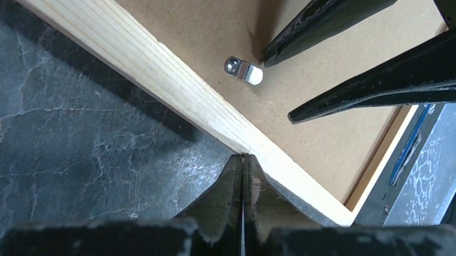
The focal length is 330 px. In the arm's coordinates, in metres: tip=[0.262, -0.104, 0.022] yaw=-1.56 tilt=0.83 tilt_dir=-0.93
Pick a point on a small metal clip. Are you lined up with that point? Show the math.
Small metal clip: at (238, 67)
Spot straight below the gripper: (218, 147)
Error right in the image ≈ 0.003 m
Error up in the image ≈ 0.042 m
Image right, in the arm's axes = (cos(yaw), sin(yaw)) = (cos(-1.56), sin(-1.56)) = (0.011, -1.000)
Image up, in the arm's axes = (-sin(yaw), cos(yaw)) = (1.000, 0.011)
Move = error right × image right + error up × image up = 0.003 × (0.011, -1.000) + 0.042 × (1.000, 0.011) = (0.042, -0.003) m
Target = tip + move = (0.262, -0.104) + (0.042, -0.003) = (0.304, -0.107) m
Length of the move = √(0.042² + (-0.003)²) = 0.042 m
Lined up (within 0.02 m)? 0.042 ≥ 0.02, so no
